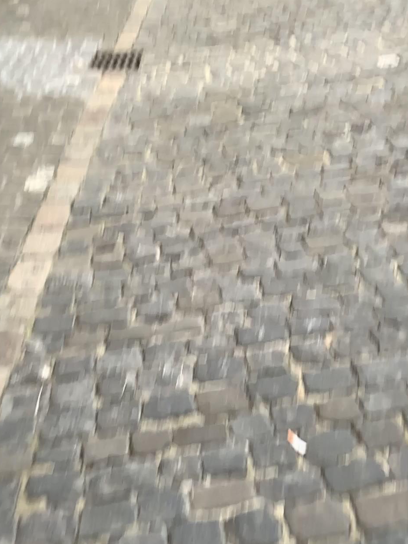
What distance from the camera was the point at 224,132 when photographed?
383cm

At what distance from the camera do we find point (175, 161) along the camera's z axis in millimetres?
3558

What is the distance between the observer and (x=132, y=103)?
4353 millimetres

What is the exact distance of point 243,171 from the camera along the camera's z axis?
338 centimetres

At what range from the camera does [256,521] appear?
5.52ft

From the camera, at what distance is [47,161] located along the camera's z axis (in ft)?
11.8

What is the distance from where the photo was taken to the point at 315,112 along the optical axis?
3945mm

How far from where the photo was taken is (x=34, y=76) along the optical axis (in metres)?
4.83

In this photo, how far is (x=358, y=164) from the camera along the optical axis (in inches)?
130
